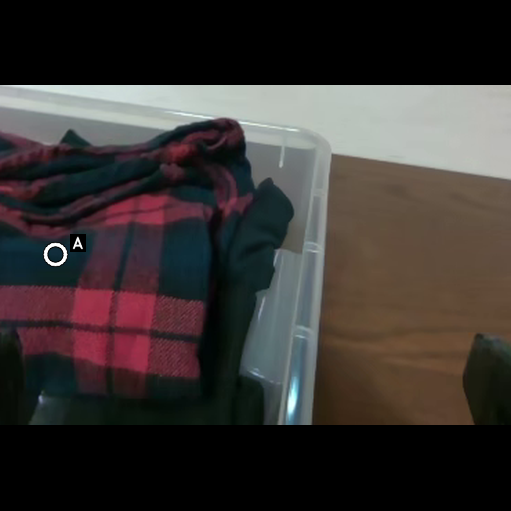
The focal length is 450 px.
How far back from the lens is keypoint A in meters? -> approx. 0.174 metres
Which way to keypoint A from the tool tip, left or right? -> left
